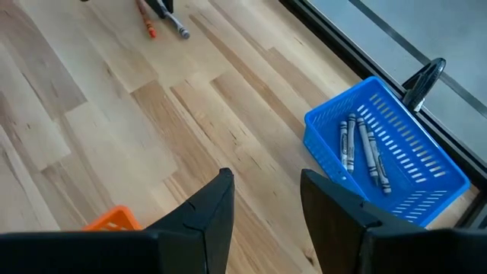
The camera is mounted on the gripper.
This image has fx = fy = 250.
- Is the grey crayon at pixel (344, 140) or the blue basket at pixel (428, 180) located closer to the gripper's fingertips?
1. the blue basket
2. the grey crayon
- 2
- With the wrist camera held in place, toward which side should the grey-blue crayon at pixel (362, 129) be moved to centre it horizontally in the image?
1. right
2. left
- 2
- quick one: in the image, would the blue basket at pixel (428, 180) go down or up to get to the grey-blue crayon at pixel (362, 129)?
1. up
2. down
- 1
